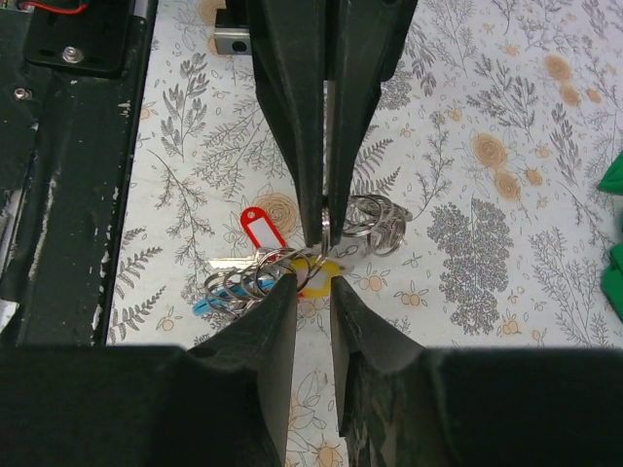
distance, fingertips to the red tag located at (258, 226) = 0.16 meters
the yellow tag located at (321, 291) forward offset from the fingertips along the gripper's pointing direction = 0.08 meters
